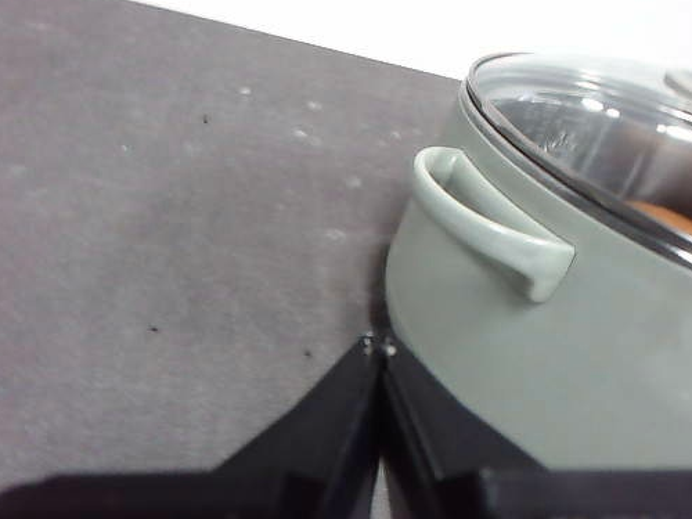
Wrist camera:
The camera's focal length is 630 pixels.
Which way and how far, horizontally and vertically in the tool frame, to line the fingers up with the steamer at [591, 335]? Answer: Right by 7.4 cm, then down by 4.1 cm.
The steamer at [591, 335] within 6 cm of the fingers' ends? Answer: No.
